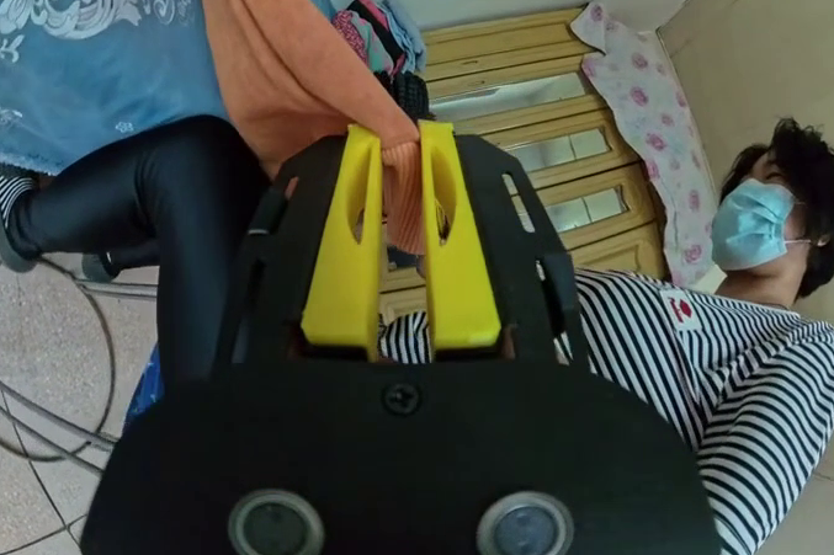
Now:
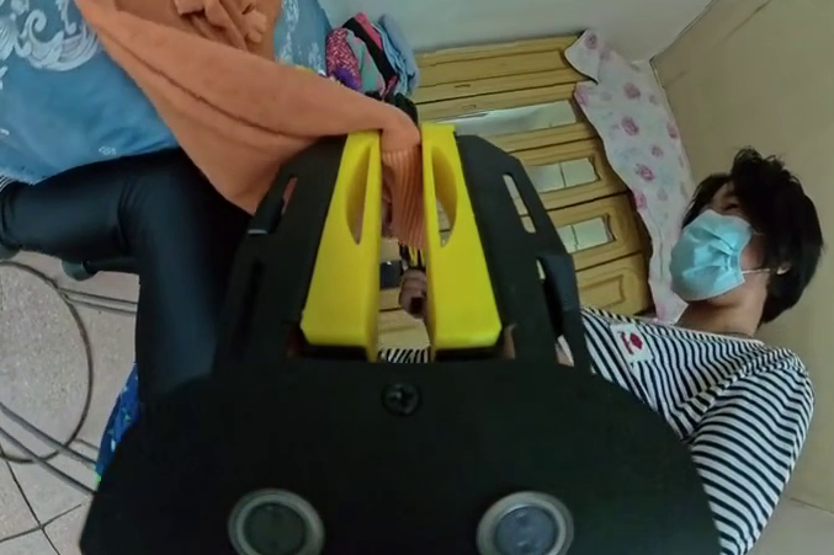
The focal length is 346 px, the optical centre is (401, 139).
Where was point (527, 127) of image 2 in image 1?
[537, 101]
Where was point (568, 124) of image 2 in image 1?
[577, 96]
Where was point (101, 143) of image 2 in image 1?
[117, 118]
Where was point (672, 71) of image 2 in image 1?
[678, 40]
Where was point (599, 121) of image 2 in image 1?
[608, 92]
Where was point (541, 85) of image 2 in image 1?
[548, 58]
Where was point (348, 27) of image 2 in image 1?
[352, 9]
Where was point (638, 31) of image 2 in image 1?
[642, 1]
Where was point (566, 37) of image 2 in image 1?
[571, 10]
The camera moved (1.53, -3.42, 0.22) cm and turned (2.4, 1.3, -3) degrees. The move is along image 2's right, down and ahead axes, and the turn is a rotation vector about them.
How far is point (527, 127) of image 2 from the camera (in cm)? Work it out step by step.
Same point in image 1: (537, 101)
Lens distortion: small
With the camera's turn undone = (537, 101) rotated by (-2.4, -1.3, 3) degrees = (529, 123)
Shift in y = 123 - 127 = -4 px, too small to triangulate
Estimated depth: about 206.8 cm
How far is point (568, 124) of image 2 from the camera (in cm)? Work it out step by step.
Same point in image 1: (577, 96)
Lens distortion: too large to triangulate
Estimated depth: about 205.6 cm
